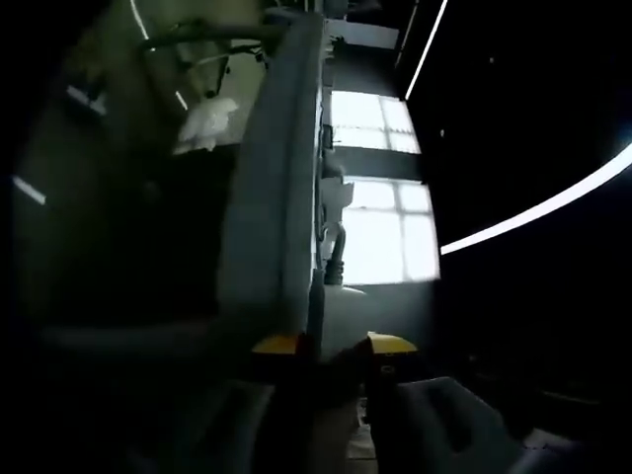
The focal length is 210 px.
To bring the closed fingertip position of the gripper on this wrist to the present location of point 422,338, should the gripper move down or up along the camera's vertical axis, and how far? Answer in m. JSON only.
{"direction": "down", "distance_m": 1.264}

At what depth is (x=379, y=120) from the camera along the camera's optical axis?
3138 millimetres

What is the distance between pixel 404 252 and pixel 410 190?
3.111 ft

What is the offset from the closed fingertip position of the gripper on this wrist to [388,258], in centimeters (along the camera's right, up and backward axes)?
(76.2, -22.5, -246.1)

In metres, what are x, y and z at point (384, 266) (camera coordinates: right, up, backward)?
(0.700, -0.372, -2.555)

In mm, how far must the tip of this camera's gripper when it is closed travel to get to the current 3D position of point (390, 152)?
3292

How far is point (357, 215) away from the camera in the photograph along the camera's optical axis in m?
2.695

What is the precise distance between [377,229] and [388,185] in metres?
0.707

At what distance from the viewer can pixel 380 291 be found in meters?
2.450

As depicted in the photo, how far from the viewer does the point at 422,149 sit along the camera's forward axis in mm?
3082

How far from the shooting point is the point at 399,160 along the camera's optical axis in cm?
293.7

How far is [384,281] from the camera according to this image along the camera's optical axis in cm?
249.7

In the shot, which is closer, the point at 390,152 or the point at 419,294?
the point at 419,294

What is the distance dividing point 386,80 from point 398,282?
4053 mm

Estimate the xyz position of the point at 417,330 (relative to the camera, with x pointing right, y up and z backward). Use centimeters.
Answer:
(112.8, -120.2, -230.8)

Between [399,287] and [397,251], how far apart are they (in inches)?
18.79

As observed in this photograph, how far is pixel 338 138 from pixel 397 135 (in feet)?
3.418

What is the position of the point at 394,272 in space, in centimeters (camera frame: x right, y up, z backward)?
(83.2, -45.1, -254.2)

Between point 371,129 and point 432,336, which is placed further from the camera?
point 371,129

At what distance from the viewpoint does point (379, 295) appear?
7.989 feet

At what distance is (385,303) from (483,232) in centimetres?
143.6

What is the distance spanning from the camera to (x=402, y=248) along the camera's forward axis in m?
2.631

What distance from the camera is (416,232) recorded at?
2.695 meters

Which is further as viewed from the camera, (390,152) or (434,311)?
(390,152)
